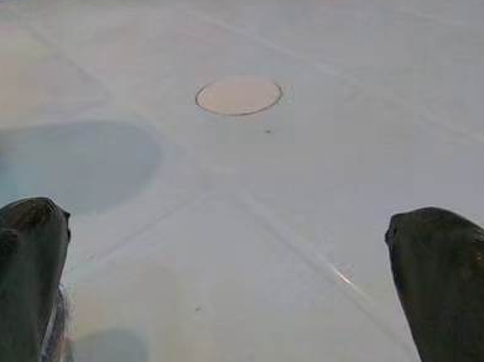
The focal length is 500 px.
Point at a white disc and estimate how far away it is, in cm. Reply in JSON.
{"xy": [234, 95], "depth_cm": 29.0}
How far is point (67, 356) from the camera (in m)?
0.16
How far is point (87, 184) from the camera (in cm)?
23.8
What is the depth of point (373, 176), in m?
0.21
